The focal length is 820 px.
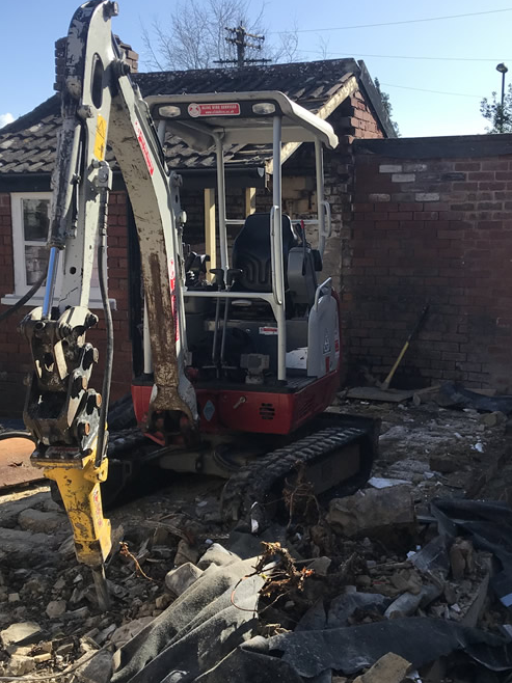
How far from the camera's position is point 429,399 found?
1041cm

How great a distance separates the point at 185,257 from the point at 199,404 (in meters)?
1.37

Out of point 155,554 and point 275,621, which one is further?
point 155,554

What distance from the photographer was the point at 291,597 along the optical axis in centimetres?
430

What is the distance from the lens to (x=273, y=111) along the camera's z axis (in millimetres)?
6040

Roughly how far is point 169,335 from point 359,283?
5.98m

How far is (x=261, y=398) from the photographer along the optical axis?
6.33 m

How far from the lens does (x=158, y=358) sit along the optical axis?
19.4 ft

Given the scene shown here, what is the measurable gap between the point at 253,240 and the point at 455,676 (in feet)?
13.7

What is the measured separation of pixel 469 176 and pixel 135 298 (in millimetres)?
4578

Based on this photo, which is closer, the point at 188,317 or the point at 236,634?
the point at 236,634

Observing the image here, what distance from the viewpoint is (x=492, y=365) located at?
10705 mm

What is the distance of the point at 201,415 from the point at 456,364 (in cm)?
551

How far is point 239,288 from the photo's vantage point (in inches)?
281

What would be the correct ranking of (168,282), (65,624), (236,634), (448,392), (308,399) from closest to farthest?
(236,634), (65,624), (168,282), (308,399), (448,392)

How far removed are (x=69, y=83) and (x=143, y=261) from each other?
1.53 metres

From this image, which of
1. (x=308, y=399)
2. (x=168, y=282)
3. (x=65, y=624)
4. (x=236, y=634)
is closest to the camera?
(x=236, y=634)

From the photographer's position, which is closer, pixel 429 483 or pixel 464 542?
pixel 464 542

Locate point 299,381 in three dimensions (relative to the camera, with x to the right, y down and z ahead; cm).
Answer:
(35, 32, 655)

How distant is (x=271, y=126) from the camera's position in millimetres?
6941

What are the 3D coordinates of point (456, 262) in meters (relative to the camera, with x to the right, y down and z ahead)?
(2.65, -1.05, 10.82)

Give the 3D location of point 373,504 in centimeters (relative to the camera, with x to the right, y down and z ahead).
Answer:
(76, 106, 528)

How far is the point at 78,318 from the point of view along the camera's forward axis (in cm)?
420
